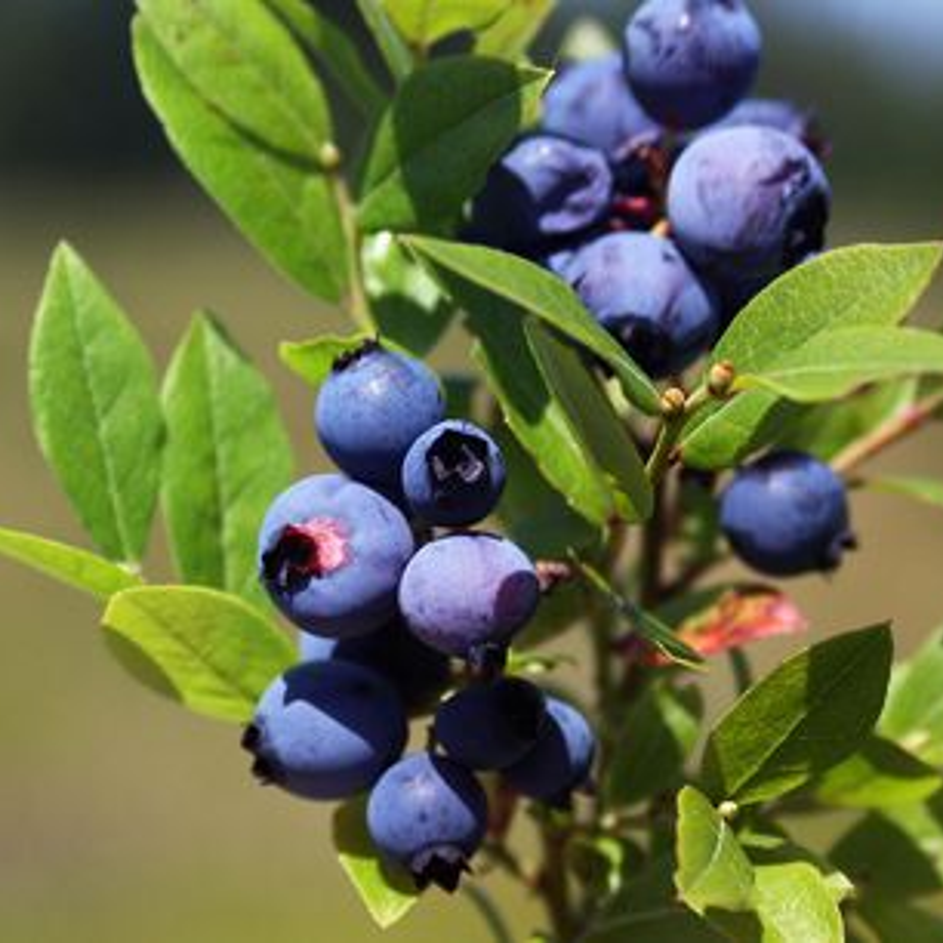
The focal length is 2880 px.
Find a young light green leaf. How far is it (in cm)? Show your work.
Pixel: (97, 408)
Endpoints: (66, 244), (127, 562)
Size in pixels = sqrt((127 - 66)^2 + (562 - 244)^2) = 324 px
Physical size ≈ 2.7 cm
Depth = focal length * physical size / size in pixels = 2880 * 2.7 / 324 = 24.0 cm
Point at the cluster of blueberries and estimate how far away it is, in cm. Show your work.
Pixel: (405, 627)
Endpoints: (368, 343), (442, 885)
Size in pixels = sqrt((442 - 368)^2 + (885 - 343)^2) = 547 px
Physical size ≈ 4.0 cm
Depth = focal length * physical size / size in pixels = 2880 * 4.0 / 547 = 21.1 cm
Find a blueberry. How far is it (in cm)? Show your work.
Pixel: (747, 208)
Endpoints: (725, 306), (765, 127)
Size in pixels = sqrt((765 - 725)^2 + (306 - 127)^2) = 183 px
Physical size ≈ 1.4 cm
Depth = focal length * physical size / size in pixels = 2880 * 1.4 / 183 = 22.0 cm
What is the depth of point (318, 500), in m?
0.210
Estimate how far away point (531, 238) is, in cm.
23.5
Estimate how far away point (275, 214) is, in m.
0.247
